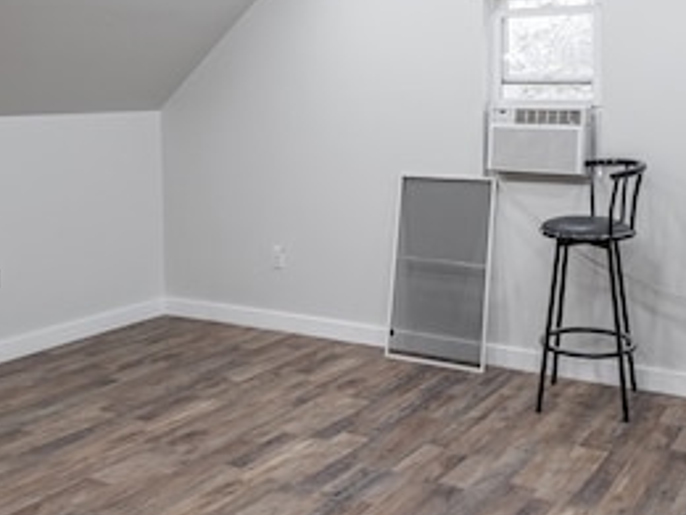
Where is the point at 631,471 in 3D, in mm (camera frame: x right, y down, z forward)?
(1026, 747, 3182)

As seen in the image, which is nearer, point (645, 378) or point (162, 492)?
point (162, 492)

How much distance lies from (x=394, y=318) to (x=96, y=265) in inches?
68.7

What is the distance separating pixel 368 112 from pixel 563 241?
146 cm

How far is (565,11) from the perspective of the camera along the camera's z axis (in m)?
4.02

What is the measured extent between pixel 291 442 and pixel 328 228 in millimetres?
1536

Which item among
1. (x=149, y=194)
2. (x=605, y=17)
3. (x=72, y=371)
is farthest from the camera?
(x=149, y=194)

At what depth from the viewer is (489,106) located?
4.24 metres

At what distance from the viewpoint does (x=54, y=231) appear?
4987 mm

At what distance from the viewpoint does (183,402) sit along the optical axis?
4.11m

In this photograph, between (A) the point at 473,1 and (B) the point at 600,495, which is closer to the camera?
(B) the point at 600,495

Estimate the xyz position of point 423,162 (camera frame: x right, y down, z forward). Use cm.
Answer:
(41, -48, 449)

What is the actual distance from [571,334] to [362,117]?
1.54 m

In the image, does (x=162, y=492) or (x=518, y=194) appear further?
(x=518, y=194)

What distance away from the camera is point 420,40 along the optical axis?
4387mm

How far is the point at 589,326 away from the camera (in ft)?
13.4

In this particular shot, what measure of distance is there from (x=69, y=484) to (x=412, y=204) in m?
2.01

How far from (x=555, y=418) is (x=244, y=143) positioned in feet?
7.84

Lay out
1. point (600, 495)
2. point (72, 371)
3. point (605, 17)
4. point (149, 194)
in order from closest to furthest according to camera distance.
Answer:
point (600, 495) < point (605, 17) < point (72, 371) < point (149, 194)

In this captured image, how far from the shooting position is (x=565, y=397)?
3944 millimetres

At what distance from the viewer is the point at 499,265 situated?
433 centimetres

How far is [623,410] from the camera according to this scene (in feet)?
11.9

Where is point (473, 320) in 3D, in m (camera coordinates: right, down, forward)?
(0.65, 0.30, 4.39)
